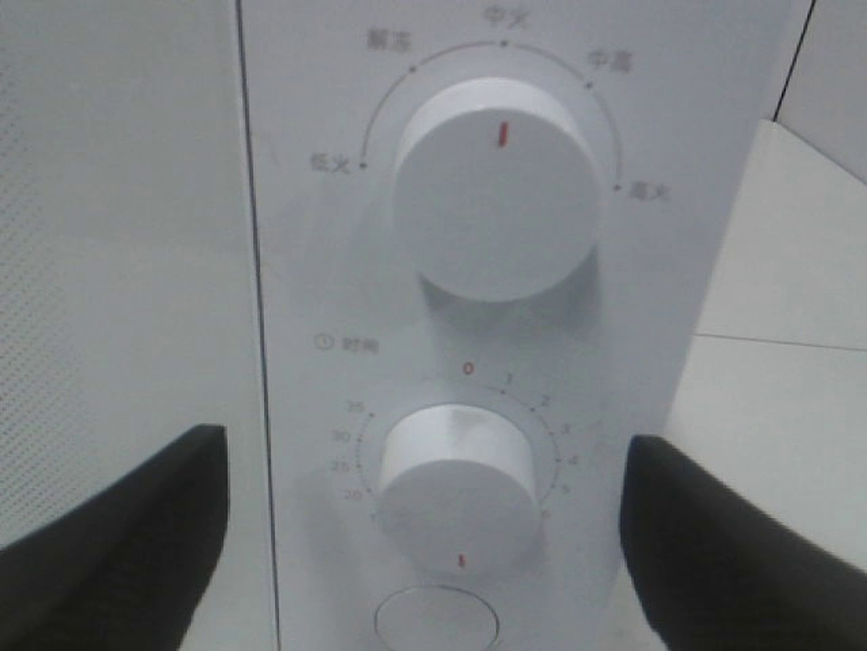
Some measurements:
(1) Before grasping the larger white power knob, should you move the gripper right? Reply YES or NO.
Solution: YES
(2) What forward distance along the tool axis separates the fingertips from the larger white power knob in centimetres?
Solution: 1.1
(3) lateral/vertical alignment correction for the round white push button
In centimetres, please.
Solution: right: 0.2 and down: 8.1
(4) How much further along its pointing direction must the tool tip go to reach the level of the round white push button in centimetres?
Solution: 4.7
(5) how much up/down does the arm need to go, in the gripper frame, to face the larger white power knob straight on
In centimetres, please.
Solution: up: 4.9
